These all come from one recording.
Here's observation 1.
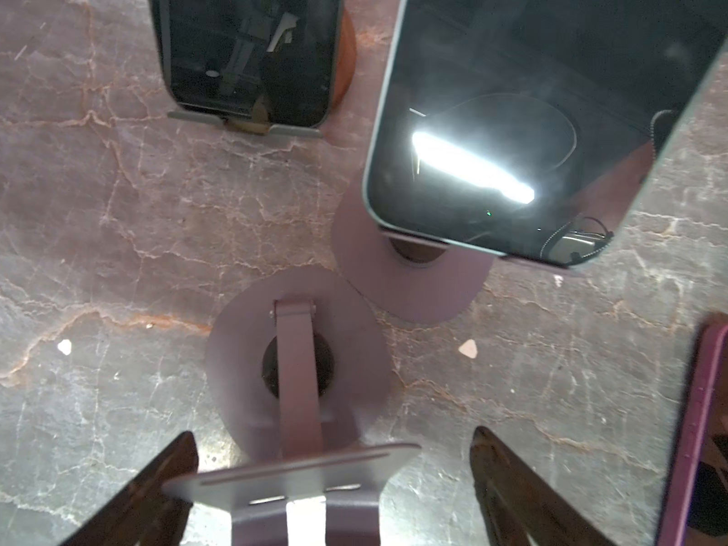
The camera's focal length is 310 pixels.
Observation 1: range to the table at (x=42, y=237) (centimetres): 13.4
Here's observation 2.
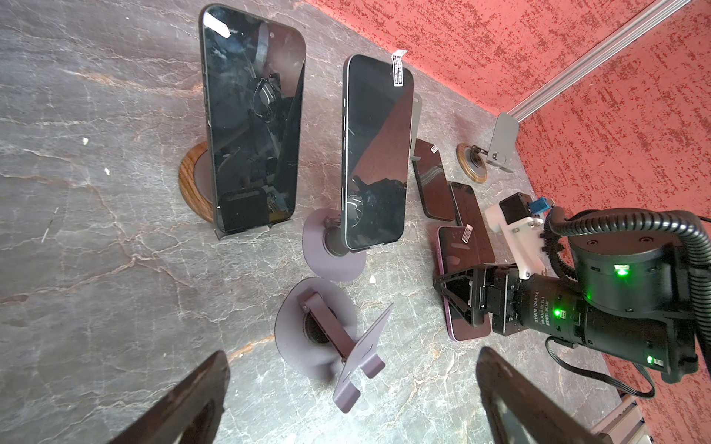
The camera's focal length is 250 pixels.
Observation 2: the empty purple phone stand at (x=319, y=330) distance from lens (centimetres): 24.4
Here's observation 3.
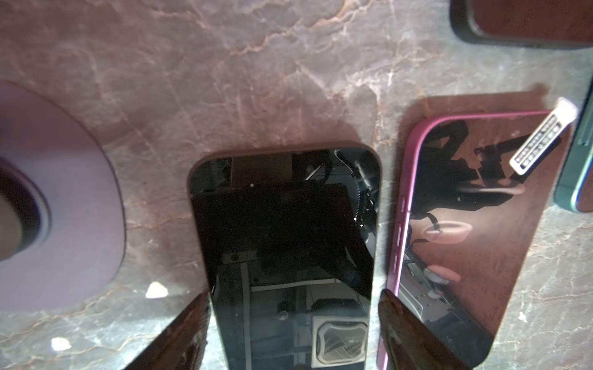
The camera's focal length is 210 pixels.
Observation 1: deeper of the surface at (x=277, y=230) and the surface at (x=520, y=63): surface at (x=277, y=230)
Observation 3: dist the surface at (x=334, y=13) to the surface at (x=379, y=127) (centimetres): 4.2
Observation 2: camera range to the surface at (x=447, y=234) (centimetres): 39.1
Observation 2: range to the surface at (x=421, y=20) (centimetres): 53.1
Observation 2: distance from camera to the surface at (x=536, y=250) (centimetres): 28.2
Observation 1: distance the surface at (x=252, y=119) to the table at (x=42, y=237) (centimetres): 11.7
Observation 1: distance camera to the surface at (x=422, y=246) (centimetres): 15.5
